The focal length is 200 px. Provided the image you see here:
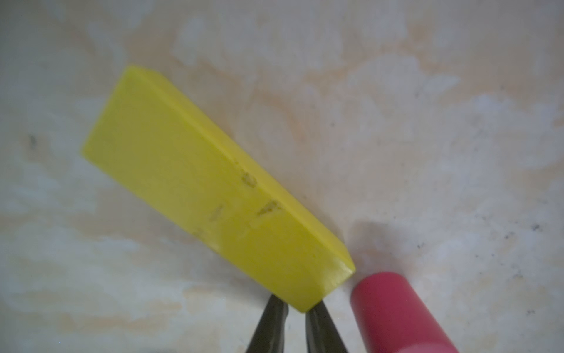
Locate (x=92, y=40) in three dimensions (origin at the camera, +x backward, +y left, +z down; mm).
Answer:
(-55, 54, -38)

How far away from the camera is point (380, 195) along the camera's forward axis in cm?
7.5

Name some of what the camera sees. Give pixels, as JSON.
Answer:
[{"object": "long yellow bar block", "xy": [213, 189]}]

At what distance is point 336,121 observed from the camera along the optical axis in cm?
6.6

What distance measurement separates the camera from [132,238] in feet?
0.254

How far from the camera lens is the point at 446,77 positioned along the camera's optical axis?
0.204 ft

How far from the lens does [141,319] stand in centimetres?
9.2

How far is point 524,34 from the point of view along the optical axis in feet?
0.194

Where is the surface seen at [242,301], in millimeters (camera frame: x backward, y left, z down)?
(-91, 22, 49)

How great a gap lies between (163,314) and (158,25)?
106 mm

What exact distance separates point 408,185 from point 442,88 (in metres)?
0.031

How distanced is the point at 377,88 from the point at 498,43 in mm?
37

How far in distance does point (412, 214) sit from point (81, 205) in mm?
125

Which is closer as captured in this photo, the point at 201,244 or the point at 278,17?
the point at 278,17

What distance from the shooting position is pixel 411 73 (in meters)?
0.062

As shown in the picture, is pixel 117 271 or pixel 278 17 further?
pixel 117 271

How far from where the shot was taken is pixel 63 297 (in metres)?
0.086

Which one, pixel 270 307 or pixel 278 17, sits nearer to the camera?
pixel 278 17
